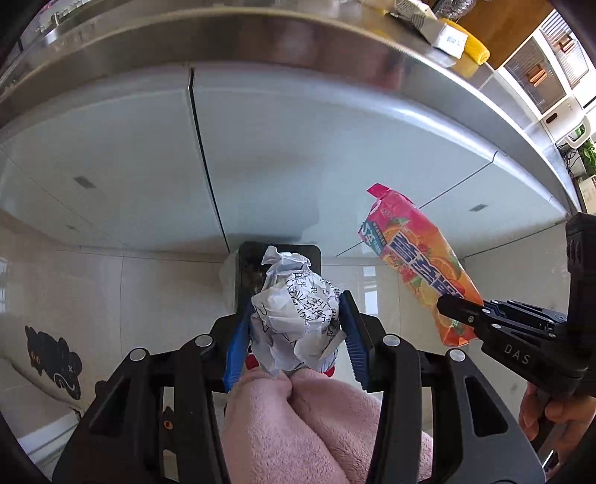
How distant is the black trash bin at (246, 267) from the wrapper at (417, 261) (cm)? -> 52.4 cm
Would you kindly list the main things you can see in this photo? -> I can see black grippers, a crumpled ball of printed paper, a colourful orange and pink packet, a dark bin, pale cabinets, a counter, fuzzy pink clothing, a hand and dark cat-like shapes on the floor.
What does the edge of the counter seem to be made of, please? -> Shiny metal, perhaps stainless steel
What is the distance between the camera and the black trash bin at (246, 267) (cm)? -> 62.6 cm
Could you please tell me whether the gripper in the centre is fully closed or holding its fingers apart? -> The central gripper's fingers are apart, with a crumpled white ball between them.
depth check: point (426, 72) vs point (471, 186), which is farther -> point (471, 186)
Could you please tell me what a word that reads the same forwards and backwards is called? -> It is called a palindrome.
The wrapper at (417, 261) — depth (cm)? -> 16.4 cm
